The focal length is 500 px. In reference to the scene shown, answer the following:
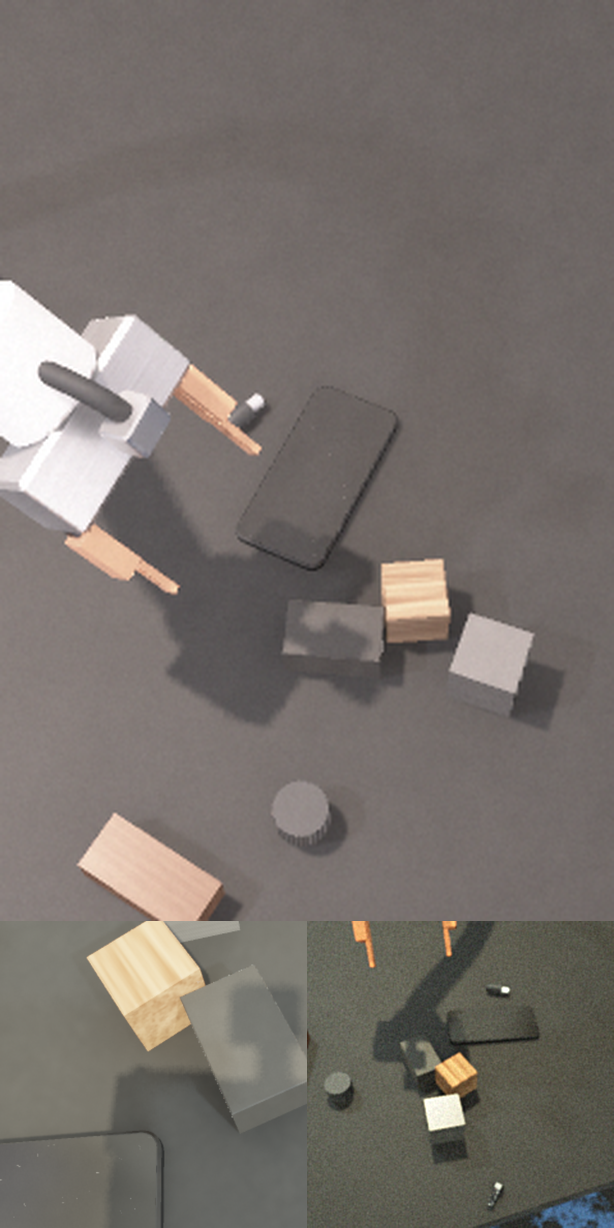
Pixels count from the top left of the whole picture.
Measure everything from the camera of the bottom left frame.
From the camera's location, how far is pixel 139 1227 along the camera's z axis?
23.1 cm

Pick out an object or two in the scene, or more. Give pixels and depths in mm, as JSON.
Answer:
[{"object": "block", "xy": [250, 1048], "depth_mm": 224}, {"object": "phone", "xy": [52, 1217], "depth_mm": 244}]

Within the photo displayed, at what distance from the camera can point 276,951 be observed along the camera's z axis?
275 millimetres

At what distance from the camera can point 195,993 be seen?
0.242 metres

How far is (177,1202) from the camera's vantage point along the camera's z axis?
23.9cm

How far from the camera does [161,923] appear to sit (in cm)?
25.0

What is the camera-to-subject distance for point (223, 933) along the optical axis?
0.949ft

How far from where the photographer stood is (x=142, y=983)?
0.239 metres

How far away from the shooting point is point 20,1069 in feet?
0.955
